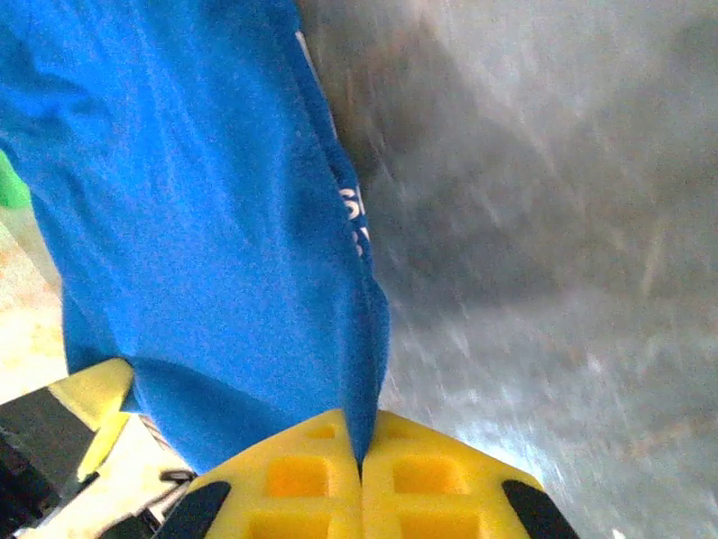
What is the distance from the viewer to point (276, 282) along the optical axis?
14.4cm

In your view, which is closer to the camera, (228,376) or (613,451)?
(613,451)

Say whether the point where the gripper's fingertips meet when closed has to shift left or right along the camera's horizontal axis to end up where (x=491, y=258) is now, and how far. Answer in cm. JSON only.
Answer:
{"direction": "right", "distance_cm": 2.9}

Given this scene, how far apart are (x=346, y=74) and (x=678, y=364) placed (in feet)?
0.305

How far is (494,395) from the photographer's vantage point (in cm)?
12.7

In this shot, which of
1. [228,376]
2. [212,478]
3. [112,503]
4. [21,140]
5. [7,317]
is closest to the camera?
[212,478]

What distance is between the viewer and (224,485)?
0.206 ft

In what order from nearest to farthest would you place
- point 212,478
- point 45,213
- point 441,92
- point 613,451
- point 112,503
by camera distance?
point 212,478, point 441,92, point 613,451, point 45,213, point 112,503

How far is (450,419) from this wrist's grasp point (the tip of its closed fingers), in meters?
0.064

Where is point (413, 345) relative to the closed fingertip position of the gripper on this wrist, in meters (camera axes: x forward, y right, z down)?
(0.046, 0.015, -0.010)

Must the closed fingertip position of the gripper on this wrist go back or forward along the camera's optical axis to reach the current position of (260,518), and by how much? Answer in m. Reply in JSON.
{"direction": "back", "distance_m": 0.035}

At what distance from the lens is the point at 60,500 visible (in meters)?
0.225

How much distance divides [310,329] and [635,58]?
10.7 cm

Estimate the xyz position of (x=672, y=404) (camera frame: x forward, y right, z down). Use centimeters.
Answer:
(9.2, 6.5, 2.9)

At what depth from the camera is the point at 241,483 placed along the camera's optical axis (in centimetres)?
6.3

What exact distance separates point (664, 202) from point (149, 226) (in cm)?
18.0

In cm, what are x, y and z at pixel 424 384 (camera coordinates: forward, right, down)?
(14.6, 2.0, 4.0)

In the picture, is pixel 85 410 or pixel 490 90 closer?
pixel 490 90

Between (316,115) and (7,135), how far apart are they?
207 millimetres

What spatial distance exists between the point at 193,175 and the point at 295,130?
0.057m

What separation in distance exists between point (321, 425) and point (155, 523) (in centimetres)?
45.5

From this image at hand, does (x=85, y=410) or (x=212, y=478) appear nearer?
(x=212, y=478)

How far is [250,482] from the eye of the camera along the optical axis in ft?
0.210

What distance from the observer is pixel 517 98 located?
3.11 inches

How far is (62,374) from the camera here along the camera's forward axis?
2.187 feet

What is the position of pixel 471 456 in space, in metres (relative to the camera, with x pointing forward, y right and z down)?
(0.070, 0.017, 0.031)

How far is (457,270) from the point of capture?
0.362 feet
